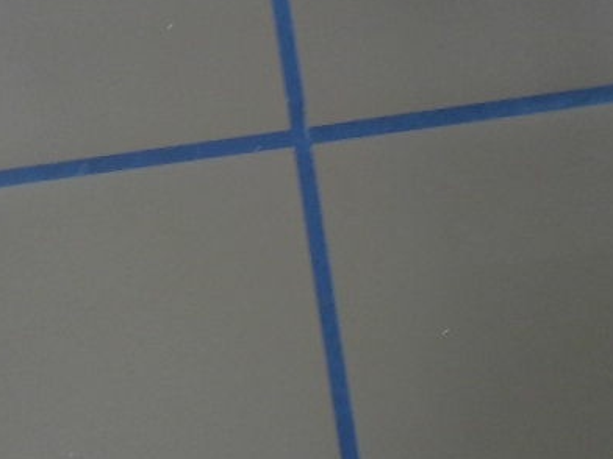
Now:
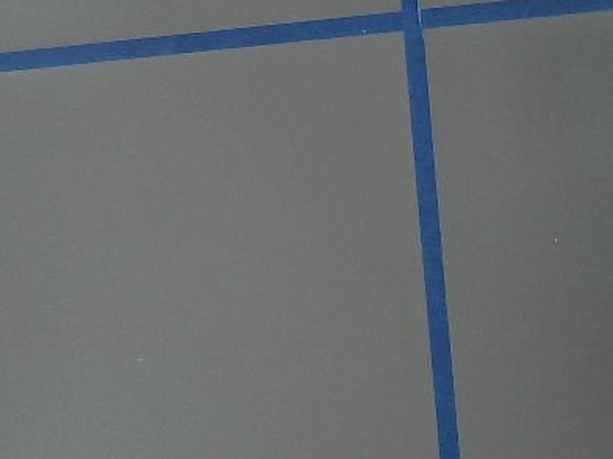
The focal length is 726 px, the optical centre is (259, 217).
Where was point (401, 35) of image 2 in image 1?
[291, 150]
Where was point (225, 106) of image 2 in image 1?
[137, 221]
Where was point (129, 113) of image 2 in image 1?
[49, 230]
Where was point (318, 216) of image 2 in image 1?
[224, 318]
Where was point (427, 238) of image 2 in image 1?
[325, 335]
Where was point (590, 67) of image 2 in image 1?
[464, 173]
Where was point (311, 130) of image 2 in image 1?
[215, 239]
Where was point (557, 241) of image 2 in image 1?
[444, 334]
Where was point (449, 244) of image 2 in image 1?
[346, 340]
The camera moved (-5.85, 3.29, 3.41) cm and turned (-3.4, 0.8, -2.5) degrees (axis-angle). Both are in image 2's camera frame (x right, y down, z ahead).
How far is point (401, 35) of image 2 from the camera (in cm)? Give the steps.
Same point in image 1: (291, 150)
Lens distortion: small
Corrected for the turn = (291, 150) rotated by (3.4, -0.8, 2.5) degrees = (285, 108)
Shift in x = 285 − 401 = -116 px
Pixels from centre = 285 − 259 = 26 px
Depth = (focal length × move right − pixels from centre × move ahead) / shift = (726 × (-5.85) − 26 × 3.41) / (-116) = (-4247.1 − 88.66) / (-116) = -4335.76 / (-116) = 37.4 cm
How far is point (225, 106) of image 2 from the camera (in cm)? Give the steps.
Same point in image 1: (137, 221)
Lens distortion: small
Corrected for the turn = (137, 221) rotated by (3.4, -0.8, 2.5) degrees = (127, 172)
Shift in x = 127 − 225 = -98 px
Pixels from centre = 127 − 259 = -132 px
Depth = (focal length × move right − pixels from centre × move ahead) / shift = (726 × (-5.85) − (-132) × 3.41) / (-98) = (-4247.1 − (-450.12)) / (-98) = -3796.98 / (-98) = 38.7 cm
